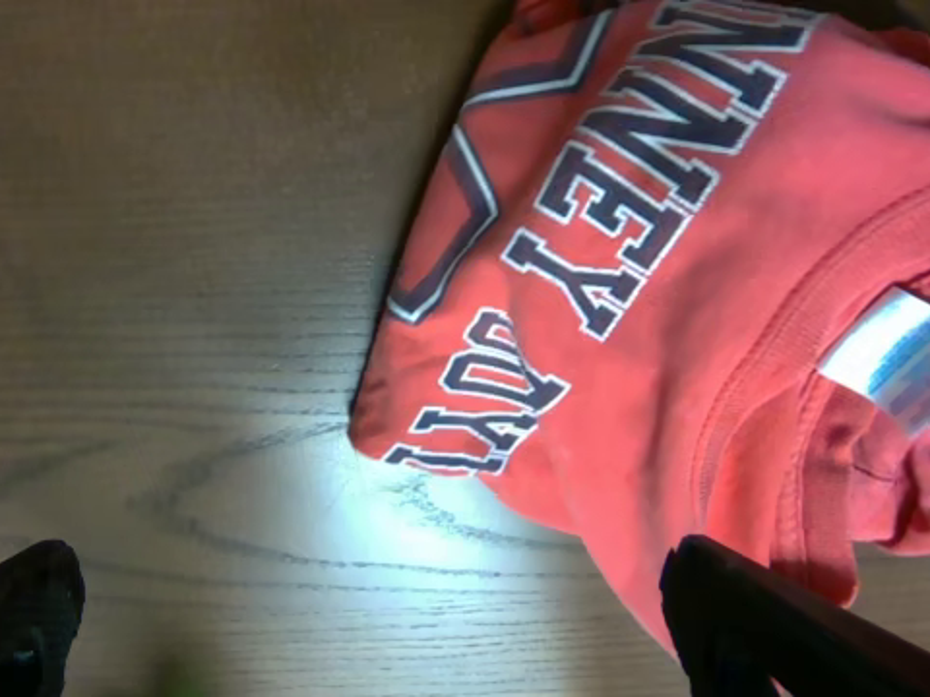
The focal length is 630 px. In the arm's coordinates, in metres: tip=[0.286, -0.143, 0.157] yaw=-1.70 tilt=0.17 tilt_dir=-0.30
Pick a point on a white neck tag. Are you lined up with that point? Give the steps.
White neck tag: pixel (909, 359)
Going straight down, the gripper lands at: (360, 317)
Offset right in the picture ≈ 0.162 m
Offset up in the picture ≈ 0.006 m (measured parallel to the ground, though from here the point appears below the landing spot)
Picture right, in the arm's axes = (cos(yaw), sin(yaw)) = (cos(-1.70), sin(-1.70)) = (-0.129, -0.992)
Picture up, in the arm's axes = (-sin(yaw), cos(yaw)) = (0.992, -0.129)
Move = offset right × picture right + offset up × picture up = 0.162 × (-0.129, -0.992) + 0.006 × (0.992, -0.129) = (-0.015, -0.161) m
Goal = tip + move = (0.286, -0.143) + (-0.015, -0.161) = (0.271, -0.304) m
Length of the move = √((-0.015)² + (-0.161)²) = 0.162 m
Lined up (within 0.02 m)? 0.162 ≥ 0.02, so no
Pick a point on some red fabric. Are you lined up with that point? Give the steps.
Red fabric: pixel (694, 438)
Going straight down, the gripper lands at: (360, 317)
Offset right in the picture ≈ 0.099 m
Offset up in the picture ≈ -0.019 m
Picture right, in the arm's axes = (cos(yaw), sin(yaw)) = (cos(-1.70), sin(-1.70)) = (-0.129, -0.992)
Picture up, in the arm's axes = (-sin(yaw), cos(yaw)) = (0.992, -0.129)
Move = offset right × picture right + offset up × picture up = 0.099 × (-0.129, -0.992) + (-0.019) × (0.992, -0.129) = (-0.032, -0.096) m
Goal = tip + move = (0.286, -0.143) + (-0.032, -0.096) = (0.254, -0.239) m
Length of the move = √((-0.032)² + (-0.096)²) = 0.101 m
Lined up (within 0.02 m)? 0.101 ≥ 0.02, so no
